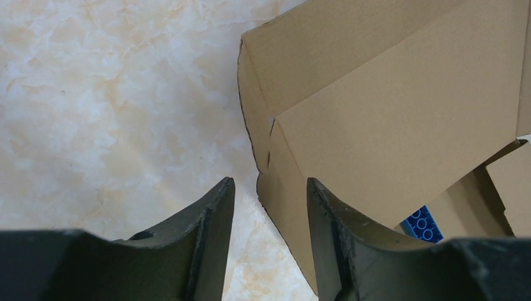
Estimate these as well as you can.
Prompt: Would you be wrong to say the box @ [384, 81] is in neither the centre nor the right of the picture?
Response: Yes.

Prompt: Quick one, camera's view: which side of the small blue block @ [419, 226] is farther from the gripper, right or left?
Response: Right.

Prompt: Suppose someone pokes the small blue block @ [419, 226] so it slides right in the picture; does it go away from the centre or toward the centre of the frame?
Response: Away from the centre.

